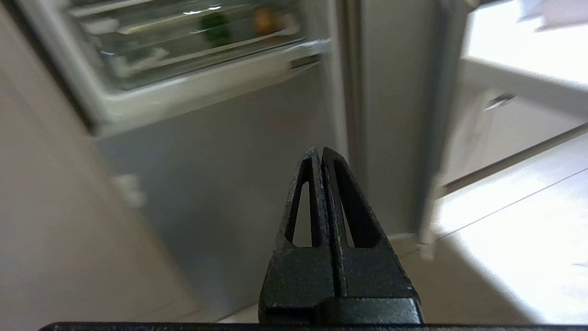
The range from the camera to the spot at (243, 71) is 0.747 m.
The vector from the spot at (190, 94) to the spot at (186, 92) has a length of 0.009 m.
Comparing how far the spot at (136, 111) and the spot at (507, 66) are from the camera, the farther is the spot at (136, 111).
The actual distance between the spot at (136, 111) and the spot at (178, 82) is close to 0.120 m.
